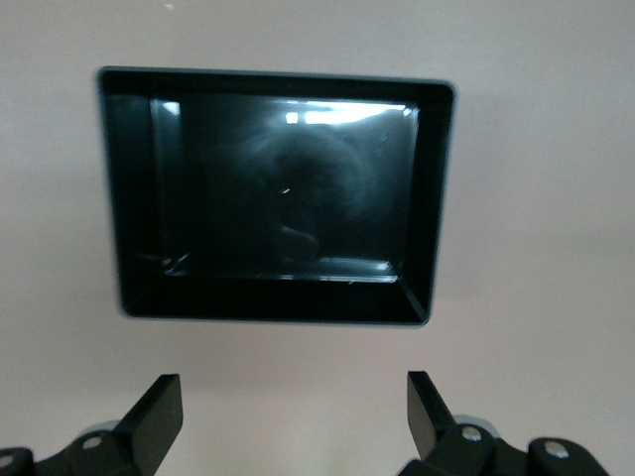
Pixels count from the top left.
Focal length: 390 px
How far away does the box seen at (437, 198) sit from the point where this was shot? Give it in inches. A rough figure will do. Reply in plain English. Answer: Its depth is about 15 inches.
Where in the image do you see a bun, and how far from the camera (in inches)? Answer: I don't see any bun in this image.
